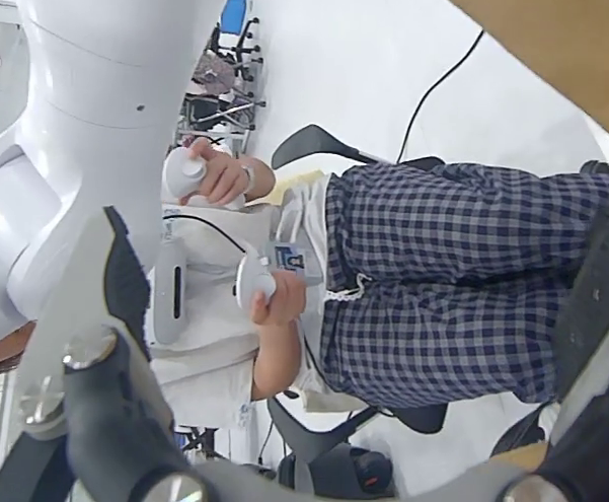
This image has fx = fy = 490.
[request] Give the depth of point (538, 162) relative to the camera. Report lengths in cm.
[reply] 104.3 cm
[request] camera to point (456, 388) longer than camera to point (350, 209)? Yes or no?
[reply] No
[request] Looking at this photo, is point (352, 425) or point (426, 399) farther from where the picture was taken?
[reply] Point (352, 425)
